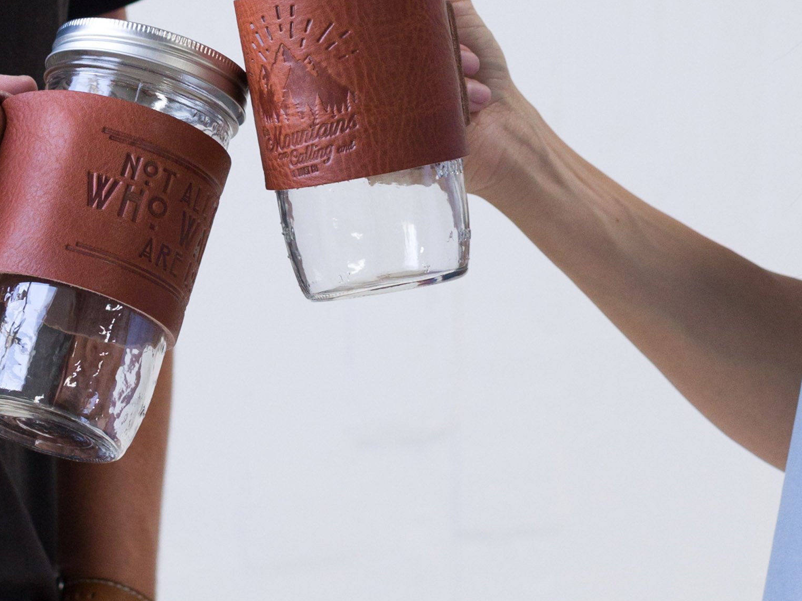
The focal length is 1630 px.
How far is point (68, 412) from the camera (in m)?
0.667
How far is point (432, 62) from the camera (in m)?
0.638
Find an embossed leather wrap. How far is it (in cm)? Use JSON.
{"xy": [100, 200], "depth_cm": 62.8}
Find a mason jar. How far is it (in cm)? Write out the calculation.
Location: (67, 328)
Edges: (36, 449), (162, 30)
Apparent size = sqrt((162 - 36)**2 + (449 - 30)**2) = 438 px
True size ~ 17.8 cm
Depth = focal length * true size / apparent size = 1630 * 17.8 / 438 = 66.2 cm
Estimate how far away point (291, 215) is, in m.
0.683
